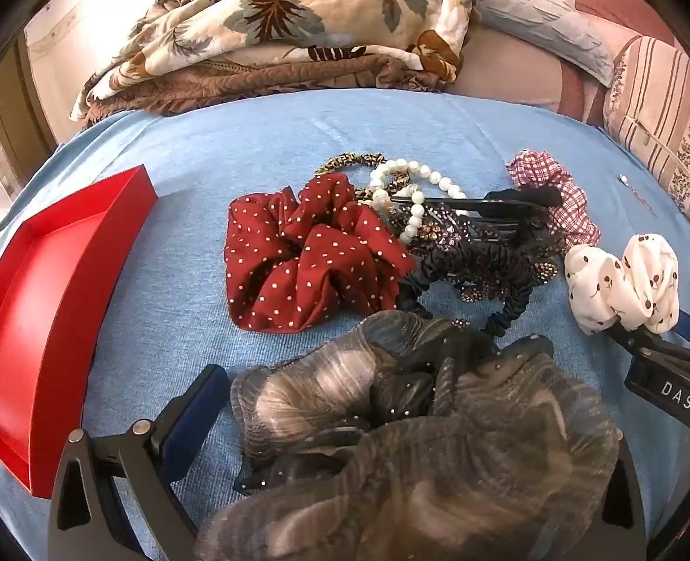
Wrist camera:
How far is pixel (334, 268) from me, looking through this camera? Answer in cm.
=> roughly 9.8cm
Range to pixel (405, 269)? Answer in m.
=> roughly 0.111m
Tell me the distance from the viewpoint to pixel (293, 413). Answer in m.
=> roughly 0.072m
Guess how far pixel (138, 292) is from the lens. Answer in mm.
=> roughly 136mm
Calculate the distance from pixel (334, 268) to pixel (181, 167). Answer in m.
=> roughly 0.229m
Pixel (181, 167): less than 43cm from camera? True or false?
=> true
